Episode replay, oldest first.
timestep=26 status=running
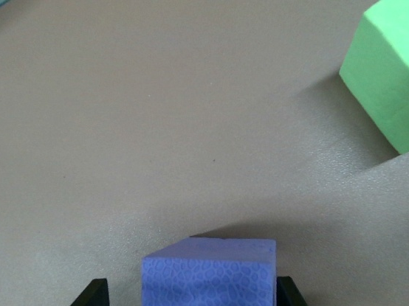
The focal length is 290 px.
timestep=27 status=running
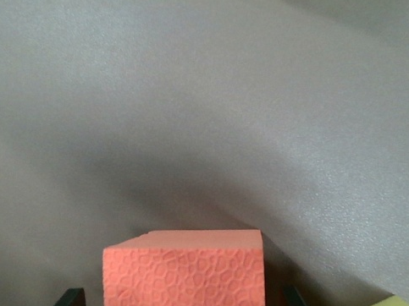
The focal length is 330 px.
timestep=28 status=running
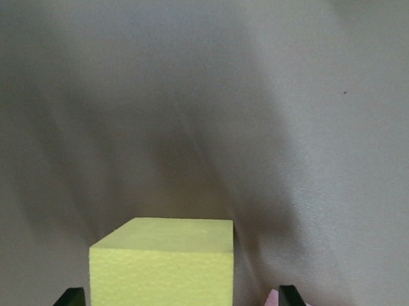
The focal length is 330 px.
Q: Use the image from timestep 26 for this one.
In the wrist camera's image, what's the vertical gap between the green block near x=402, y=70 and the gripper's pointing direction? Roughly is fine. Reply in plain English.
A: In the tool frame, the up-or-down offset from the tool line to the green block near x=402, y=70 is 0.11 m up.
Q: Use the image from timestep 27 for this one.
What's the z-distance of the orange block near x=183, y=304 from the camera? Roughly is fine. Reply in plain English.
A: The orange block near x=183, y=304 appears at a camera distance of 0.11 m.
